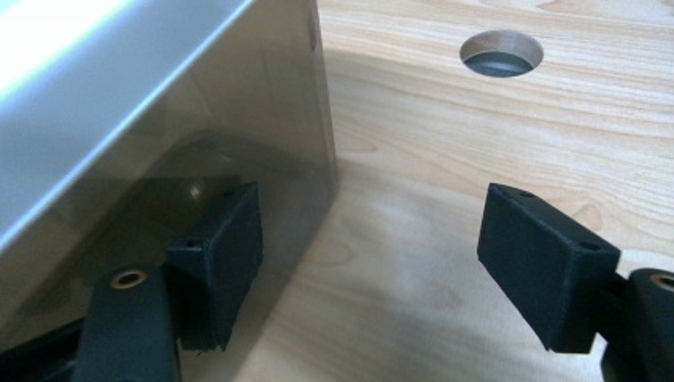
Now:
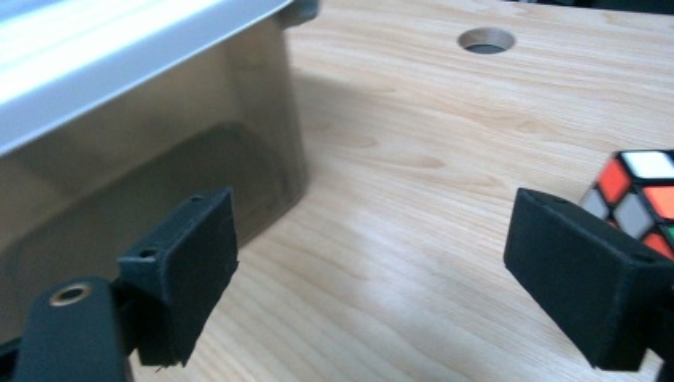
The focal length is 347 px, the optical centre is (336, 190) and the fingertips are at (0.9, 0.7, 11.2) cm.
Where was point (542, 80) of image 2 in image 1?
[595, 124]
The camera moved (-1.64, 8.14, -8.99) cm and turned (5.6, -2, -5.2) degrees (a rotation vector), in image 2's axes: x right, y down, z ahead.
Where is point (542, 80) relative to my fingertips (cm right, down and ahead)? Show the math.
Match in image 1: (595, 124)
Lens distortion: small
Corrected for the turn = (595, 124) rotated by (-5.6, 2, 5.2) degrees = (615, 182)
Shift in y = 182 - 80 = 102 px
Pixels from centre = 182 - 190 = -8 px
Depth = (focal length * move down - pixels from centre * move ahead) / shift = (347 * 8.14 - (-8) * (-8.99)) / 102 = (2824.58 - 71.92) / 102 = 2752.66 / 102 = 27.0 cm
Right of the camera ≈ 16.2 cm
Down from the camera ≈ -8.7 cm
From the fingertips = (right, down, depth) - fingertips = (16.2, -8.7, 27.0) - (0.9, 0.7, 11.2) = (15.3, -9.4, 15.8) cm
Between the fingers? no
